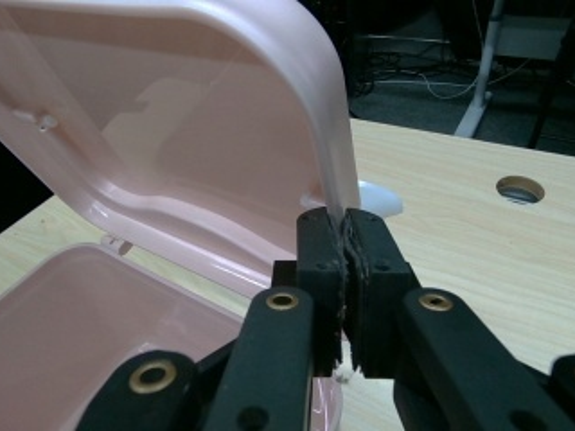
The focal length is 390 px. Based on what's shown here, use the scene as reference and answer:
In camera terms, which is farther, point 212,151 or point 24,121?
point 24,121

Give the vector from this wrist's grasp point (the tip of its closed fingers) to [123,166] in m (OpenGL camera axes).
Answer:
(-0.110, 0.036, -0.122)

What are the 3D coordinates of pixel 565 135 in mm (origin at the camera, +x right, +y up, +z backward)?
(1074, 310, -1458)

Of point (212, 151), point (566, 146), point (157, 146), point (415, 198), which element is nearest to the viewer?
point (212, 151)

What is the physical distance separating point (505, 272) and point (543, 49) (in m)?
1.43

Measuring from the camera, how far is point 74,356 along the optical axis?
0.30m

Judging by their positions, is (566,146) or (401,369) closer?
(401,369)

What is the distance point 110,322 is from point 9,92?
0.19 meters

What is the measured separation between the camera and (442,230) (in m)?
0.40

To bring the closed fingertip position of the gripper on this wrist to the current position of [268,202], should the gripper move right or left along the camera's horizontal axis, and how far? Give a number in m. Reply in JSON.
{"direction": "left", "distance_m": 0.022}

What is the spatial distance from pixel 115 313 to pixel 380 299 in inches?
11.40

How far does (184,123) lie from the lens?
17.8cm

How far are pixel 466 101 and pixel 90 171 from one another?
181.6 centimetres

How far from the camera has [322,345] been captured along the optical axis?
78mm

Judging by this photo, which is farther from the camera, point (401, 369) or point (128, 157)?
point (128, 157)

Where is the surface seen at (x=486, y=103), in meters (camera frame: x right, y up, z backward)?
(0.860, 0.487, -1.651)

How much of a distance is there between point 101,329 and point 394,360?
295mm

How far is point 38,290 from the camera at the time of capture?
0.26 m

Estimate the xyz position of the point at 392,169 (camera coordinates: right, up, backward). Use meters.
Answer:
(0.131, 0.057, -0.482)

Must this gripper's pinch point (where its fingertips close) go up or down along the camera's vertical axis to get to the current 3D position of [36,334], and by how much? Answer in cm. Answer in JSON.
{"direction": "down", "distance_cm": 7.4}

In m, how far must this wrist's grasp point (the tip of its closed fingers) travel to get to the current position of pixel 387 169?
0.39

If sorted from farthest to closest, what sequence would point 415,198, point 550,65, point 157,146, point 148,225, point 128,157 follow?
1. point 550,65
2. point 415,198
3. point 148,225
4. point 128,157
5. point 157,146

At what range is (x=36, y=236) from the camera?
0.48 m

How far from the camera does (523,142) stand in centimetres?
146.2

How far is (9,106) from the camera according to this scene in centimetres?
21.1

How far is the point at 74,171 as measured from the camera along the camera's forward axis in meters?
0.24

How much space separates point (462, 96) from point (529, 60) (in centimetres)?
30.2
